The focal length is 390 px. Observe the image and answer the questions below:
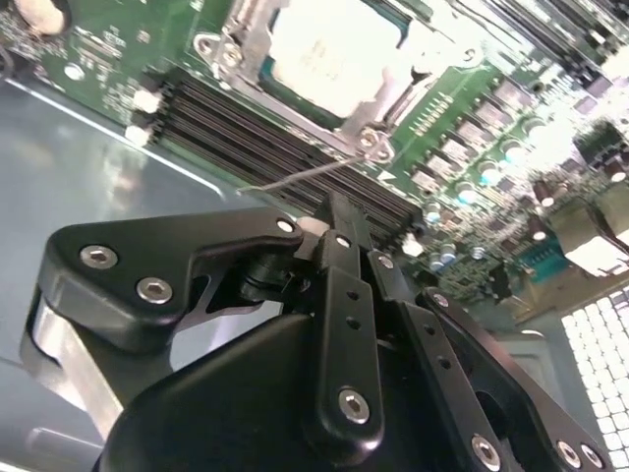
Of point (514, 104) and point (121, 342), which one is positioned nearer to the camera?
point (121, 342)

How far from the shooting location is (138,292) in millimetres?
70

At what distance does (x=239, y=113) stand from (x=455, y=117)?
0.328 feet

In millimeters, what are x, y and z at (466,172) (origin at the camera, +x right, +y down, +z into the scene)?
(76, -30, 191)

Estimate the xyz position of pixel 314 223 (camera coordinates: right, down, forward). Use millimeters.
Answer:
(0, -3, 136)

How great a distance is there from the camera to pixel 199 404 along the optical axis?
61 millimetres

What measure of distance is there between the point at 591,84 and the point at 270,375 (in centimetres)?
14.9

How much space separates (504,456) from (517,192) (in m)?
0.16

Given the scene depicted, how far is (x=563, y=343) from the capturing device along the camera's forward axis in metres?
0.19

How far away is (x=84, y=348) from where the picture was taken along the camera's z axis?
6.8 cm

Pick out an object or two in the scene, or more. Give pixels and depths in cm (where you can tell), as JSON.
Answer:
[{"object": "cpu", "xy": [330, 49], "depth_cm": 15.4}, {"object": "thin wire lever", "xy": [294, 177]}]

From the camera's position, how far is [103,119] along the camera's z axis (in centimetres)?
20.1

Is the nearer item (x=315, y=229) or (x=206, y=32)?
(x=315, y=229)

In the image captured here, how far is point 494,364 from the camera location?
0.336 feet

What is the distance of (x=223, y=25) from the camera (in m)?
0.16

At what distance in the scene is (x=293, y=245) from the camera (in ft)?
0.37

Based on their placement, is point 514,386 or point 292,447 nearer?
point 292,447

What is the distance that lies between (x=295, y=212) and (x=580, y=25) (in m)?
0.15
